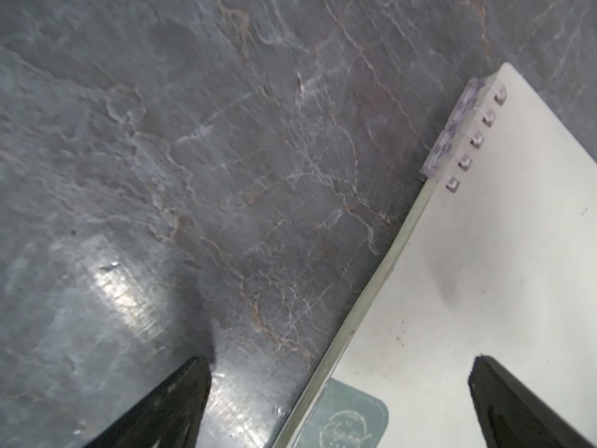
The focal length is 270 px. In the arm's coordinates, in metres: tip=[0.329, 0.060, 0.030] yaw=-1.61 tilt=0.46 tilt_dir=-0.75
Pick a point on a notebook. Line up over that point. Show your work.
Notebook: at (527, 272)
Going straight down, the gripper lands at: (323, 350)
Offset right in the image ≈ 0.096 m
Offset up in the image ≈ 0.025 m
Image right, in the arm's axes = (cos(yaw), sin(yaw)) = (cos(-1.61), sin(-1.61)) = (-0.039, -0.999)
Image up, in the arm's axes = (-sin(yaw), cos(yaw)) = (0.999, -0.039)
Move = offset right × image right + offset up × image up = 0.096 × (-0.039, -0.999) + 0.025 × (0.999, -0.039) = (0.021, -0.097) m
Target = tip + move = (0.329, 0.060) + (0.021, -0.097) = (0.350, -0.037) m
Distance to move = √(0.021² + (-0.097)²) = 0.099 m
Lined up before the move (within 0.02 m)? 0.099 ≥ 0.02, so no
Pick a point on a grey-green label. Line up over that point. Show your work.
Grey-green label: at (343, 428)
Going straight down, the gripper lands at: (323, 350)
Offset right in the image ≈ 0.006 m
Offset up in the image ≈ -0.030 m
Image right, in the arm's axes = (cos(yaw), sin(yaw)) = (cos(-1.61), sin(-1.61)) = (-0.039, -0.999)
Image up, in the arm's axes = (-sin(yaw), cos(yaw)) = (0.999, -0.039)
Move = offset right × image right + offset up × image up = 0.006 × (-0.039, -0.999) + (-0.030) × (0.999, -0.039) = (-0.030, -0.005) m
Target = tip + move = (0.329, 0.060) + (-0.030, -0.005) = (0.299, 0.055) m
Distance to move = √((-0.030)² + (-0.005)²) = 0.030 m
Lined up before the move (within 0.02 m)? 0.030 ≥ 0.02, so no
